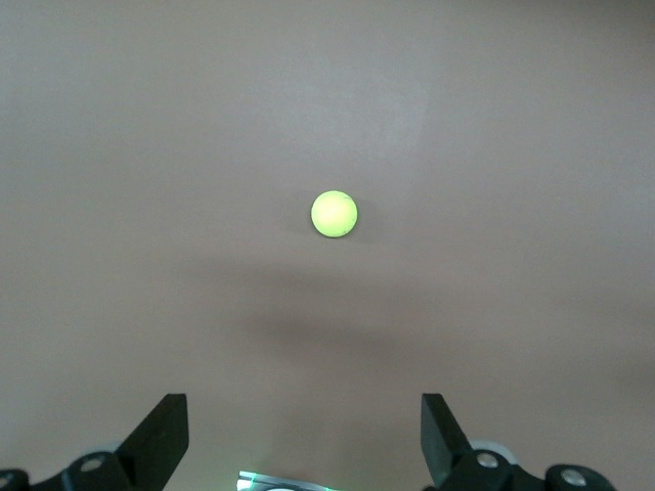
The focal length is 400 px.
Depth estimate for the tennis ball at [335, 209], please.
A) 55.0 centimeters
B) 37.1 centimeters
A
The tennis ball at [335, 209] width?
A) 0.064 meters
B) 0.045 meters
A
